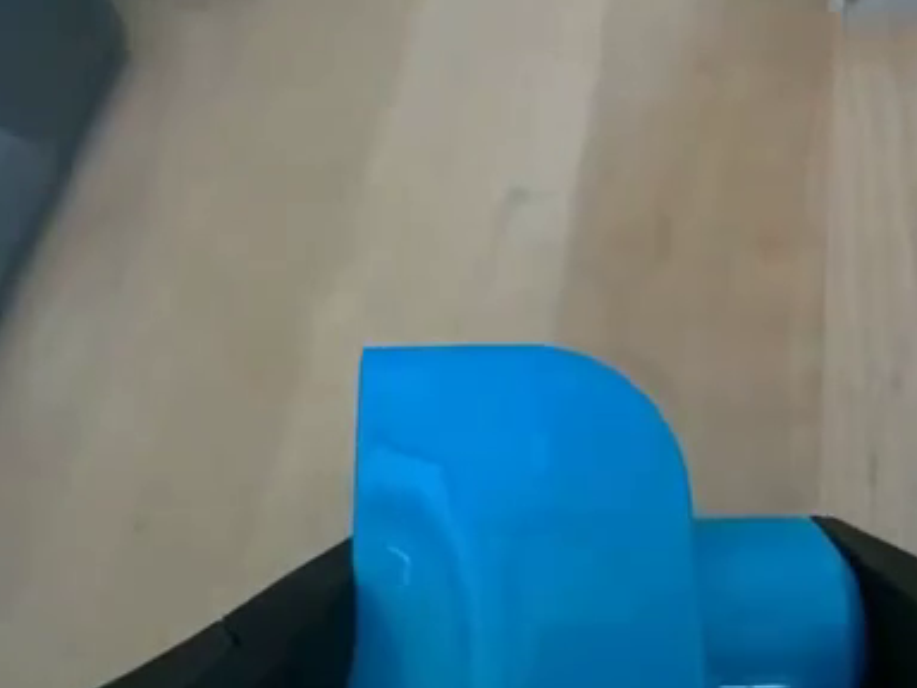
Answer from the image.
Q1. Euclidean distance, fingertips → the bright blue plastic block seen at x=540, y=596? Use a full sentence.
A1. The gap from the gripper tips to the bright blue plastic block seen at x=540, y=596 is around 3.0 cm.

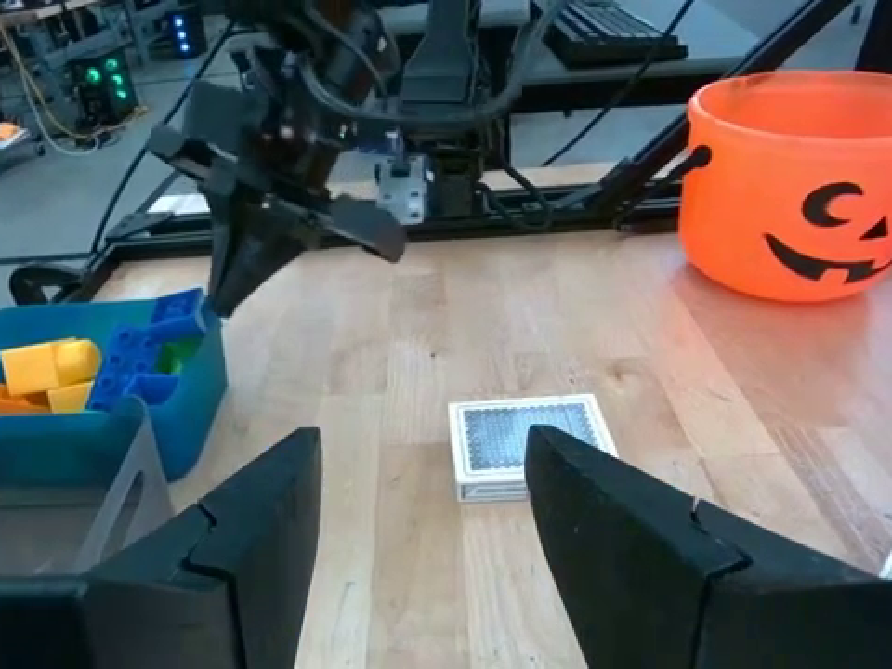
Q2. Euclidean distance, fingertips → the big orange bucket seen at x=805, y=177? Use a full sentence.
A2. The gap from the gripper tips to the big orange bucket seen at x=805, y=177 is around 41.1 cm.

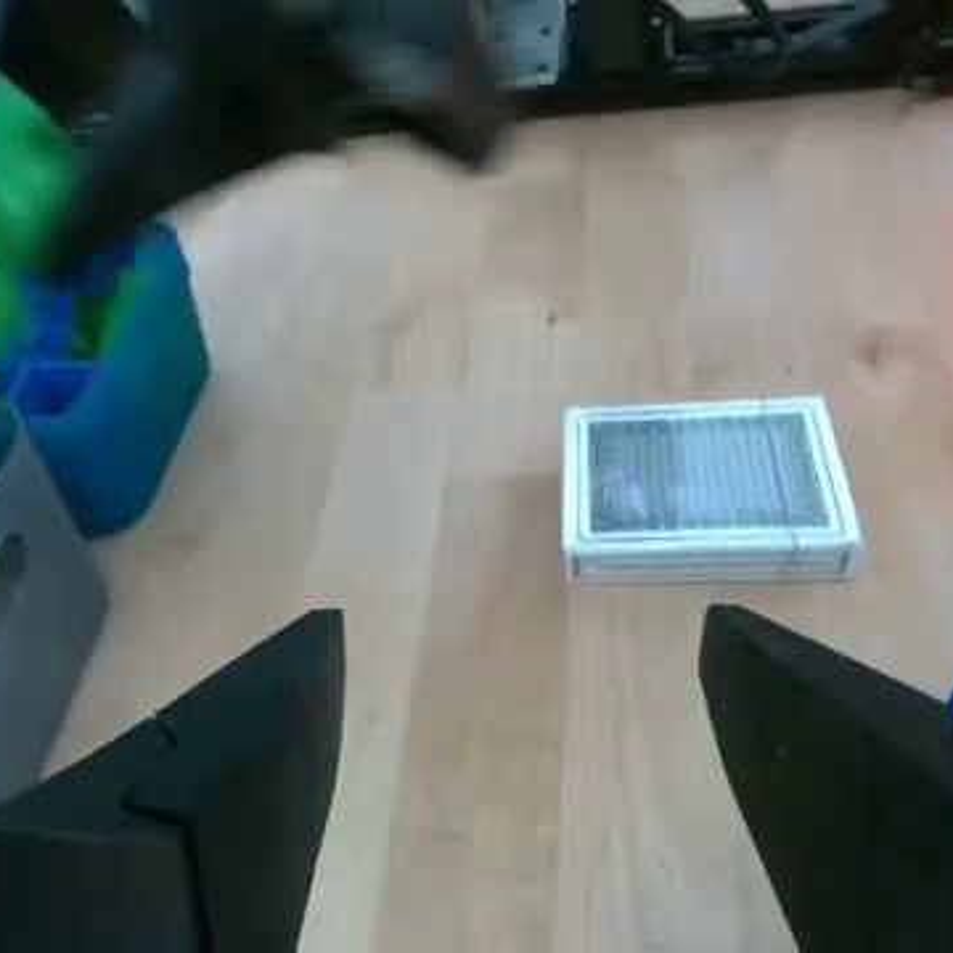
Q3. Euclidean distance, fingertips → the blue bin seen at x=101, y=398? Use a full sentence.
A3. The gap from the gripper tips to the blue bin seen at x=101, y=398 is around 23.3 cm.

